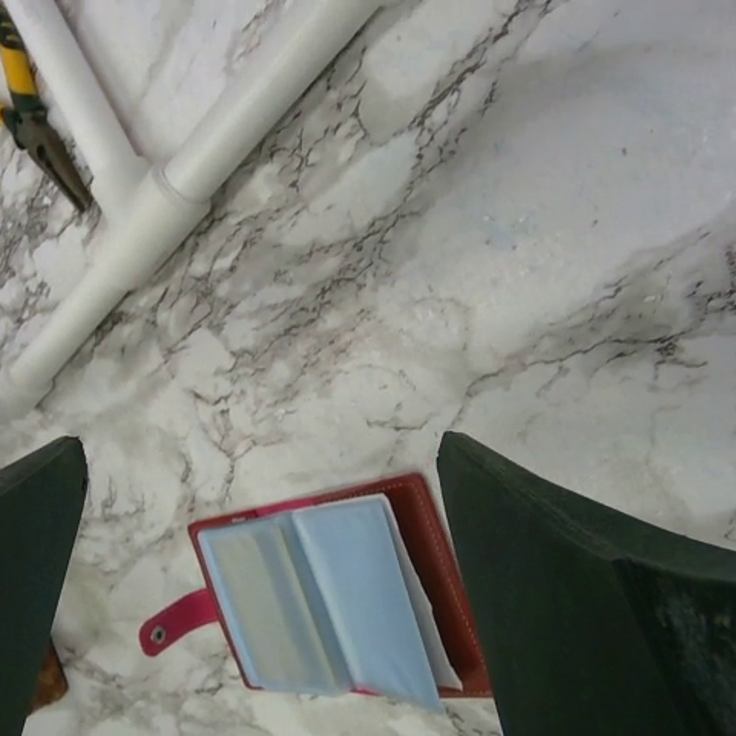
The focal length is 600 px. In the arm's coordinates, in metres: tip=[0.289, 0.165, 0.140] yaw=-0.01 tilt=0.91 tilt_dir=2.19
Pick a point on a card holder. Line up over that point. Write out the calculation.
Card holder: at (282, 551)
Where the gripper would land: (455, 373)
Offset right in the image ≈ -0.084 m
Offset up in the image ≈ -0.100 m
Image right, in the arm's axes = (cos(yaw), sin(yaw)) = (cos(-0.01), sin(-0.01)) = (1.000, -0.010)
Image up, in the arm's axes = (-sin(yaw), cos(yaw)) = (0.010, 1.000)
Move = offset right × image right + offset up × image up = -0.084 × (1.000, -0.010) + (-0.100) × (0.010, 1.000) = (-0.085, -0.099) m
Goal = tip + move = (0.289, 0.165) + (-0.085, -0.099) = (0.204, 0.066) m
Length of the move = √((-0.085)² + (-0.099)²) = 0.130 m
Lined up before the move (within 0.02 m)? 0.130 ≥ 0.02, so no
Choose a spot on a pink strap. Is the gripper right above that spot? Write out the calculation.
Pink strap: at (193, 609)
Where the gripper would land: (455, 373)
Offset right in the image ≈ -0.153 m
Offset up in the image ≈ -0.160 m
Image right, in the arm's axes = (cos(yaw), sin(yaw)) = (cos(-0.01), sin(-0.01)) = (1.000, -0.010)
Image up, in the arm's axes = (-sin(yaw), cos(yaw)) = (0.010, 1.000)
Move = offset right × image right + offset up × image up = -0.153 × (1.000, -0.010) + (-0.160) × (0.010, 1.000) = (-0.155, -0.158) m
Goal = tip + move = (0.289, 0.165) + (-0.155, -0.158) = (0.134, 0.007) m
Length of the move = √((-0.155)² + (-0.158)²) = 0.221 m
Lined up (within 0.02 m)? 0.221 ≥ 0.02, so no
